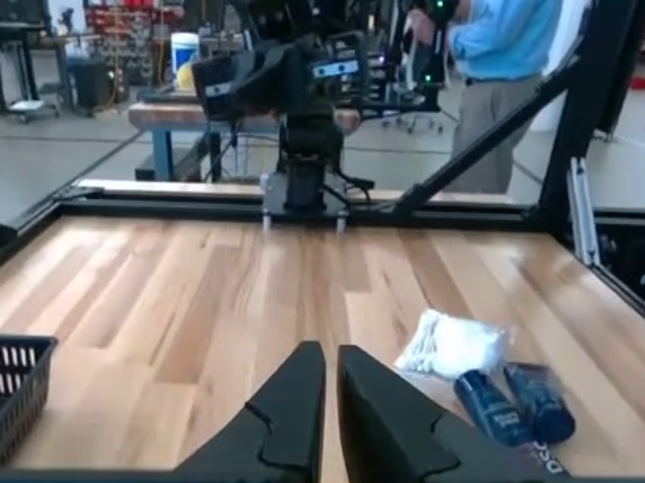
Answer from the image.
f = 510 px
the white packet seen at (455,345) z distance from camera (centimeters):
44.6
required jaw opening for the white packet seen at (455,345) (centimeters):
7.8
